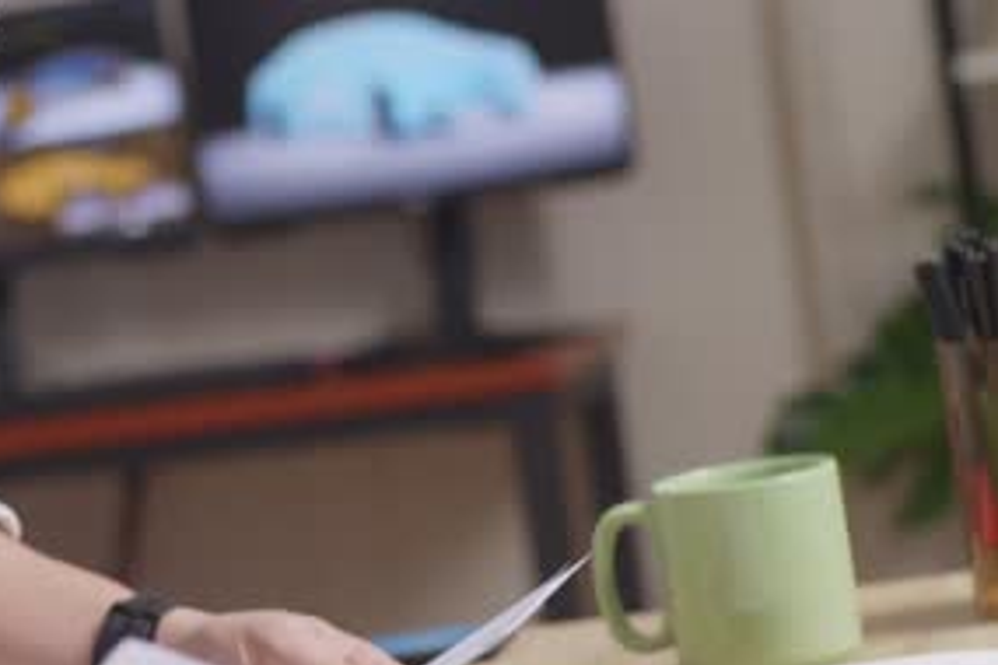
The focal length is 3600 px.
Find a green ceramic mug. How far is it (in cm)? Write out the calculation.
Location: (744, 568)
Edge pixels: (597, 575), (852, 565)
Size in the image = √((852 - 597)² + (575 - 565)²) = 255 px
Real size ≈ 13.2 cm
Distance = focal length · real size / size in the image = 3600 · 13.2 / 255 = 186.4 cm
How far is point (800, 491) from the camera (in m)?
1.843
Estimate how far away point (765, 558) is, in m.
1.849
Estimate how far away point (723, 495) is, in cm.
184.2
